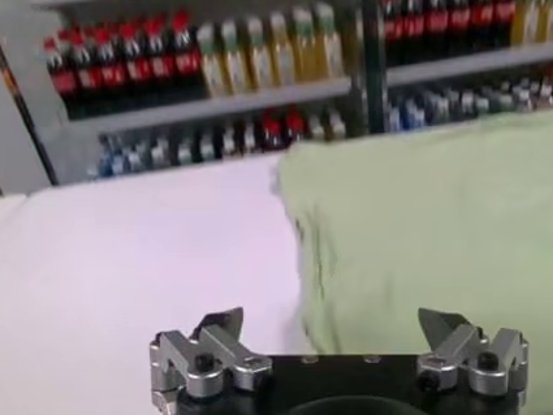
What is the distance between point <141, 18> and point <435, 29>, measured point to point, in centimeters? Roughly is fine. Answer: 92 cm.
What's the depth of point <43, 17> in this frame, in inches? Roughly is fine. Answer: 59 in.
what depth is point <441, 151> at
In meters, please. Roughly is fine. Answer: 0.57 m.
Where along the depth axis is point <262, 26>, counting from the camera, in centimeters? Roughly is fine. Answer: 127 cm.
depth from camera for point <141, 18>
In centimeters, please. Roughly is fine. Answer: 139 cm.
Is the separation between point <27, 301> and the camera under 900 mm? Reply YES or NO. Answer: YES.
